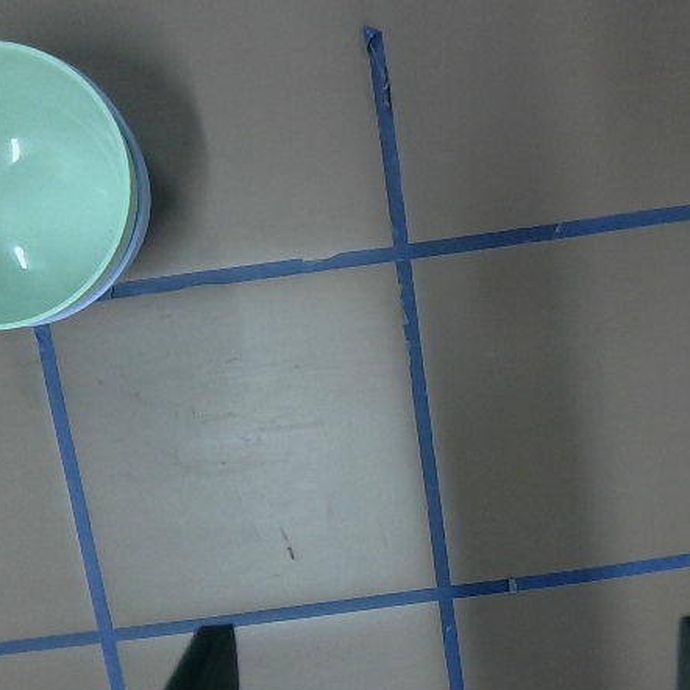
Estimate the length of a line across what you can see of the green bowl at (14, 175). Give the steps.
Actual size ~ 14.7 cm
Edge pixels: (14, 44), (14, 327)
Size in the image = 327 - 44 = 283 px
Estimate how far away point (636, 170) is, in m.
0.460
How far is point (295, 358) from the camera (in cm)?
47.9
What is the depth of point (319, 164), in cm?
45.8
